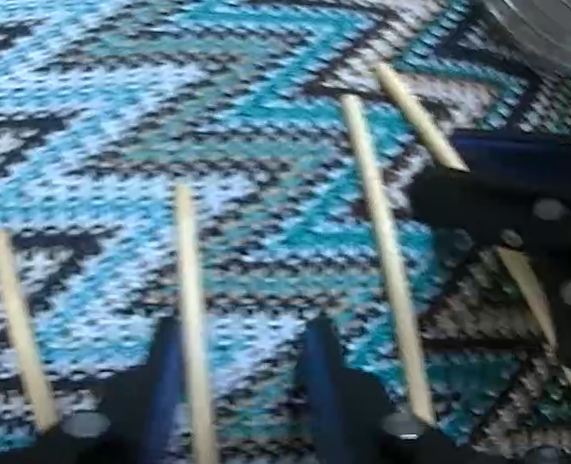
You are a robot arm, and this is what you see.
1. Does the spot at (213, 19) appear closer to the camera than the spot at (508, 232) in this picture? Yes or no?
no
2. If you stretched a string from the spot at (213, 19) straight to the spot at (508, 232), how long would it be?
About 109 mm apart.
3. Looking at this photo, what's the depth of the spot at (58, 409)?
The depth is 109 mm.
4. What is the distance between the camera and the spot at (333, 436)?
Roughly 82 mm.
